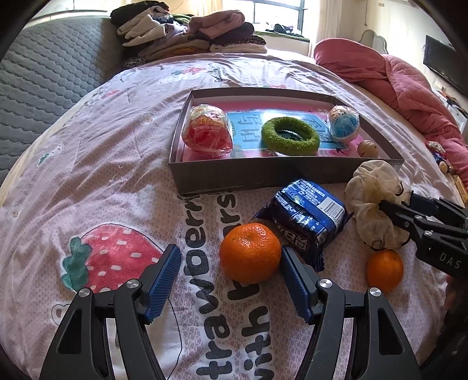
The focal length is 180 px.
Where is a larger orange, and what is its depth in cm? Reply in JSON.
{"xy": [250, 253], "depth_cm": 10.0}
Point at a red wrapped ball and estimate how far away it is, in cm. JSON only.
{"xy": [206, 133], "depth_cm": 16.5}
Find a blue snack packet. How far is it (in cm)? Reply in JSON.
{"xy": [309, 217], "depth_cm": 11.4}
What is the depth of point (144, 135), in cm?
23.1
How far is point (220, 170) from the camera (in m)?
0.153
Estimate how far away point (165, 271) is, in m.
0.088
